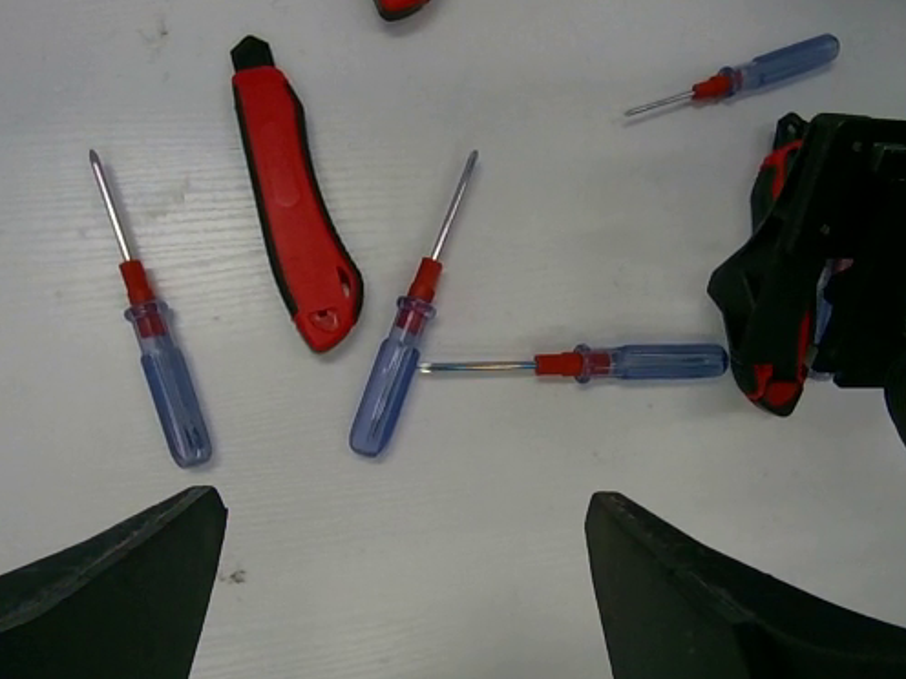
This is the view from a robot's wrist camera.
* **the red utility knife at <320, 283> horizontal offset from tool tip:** 0.047m to the left
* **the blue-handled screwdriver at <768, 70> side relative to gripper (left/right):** Right
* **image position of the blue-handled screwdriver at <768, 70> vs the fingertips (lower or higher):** Higher
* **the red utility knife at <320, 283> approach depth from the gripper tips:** 0.185m
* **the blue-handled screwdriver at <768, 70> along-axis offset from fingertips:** 0.302m
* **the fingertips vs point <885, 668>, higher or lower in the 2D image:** Higher
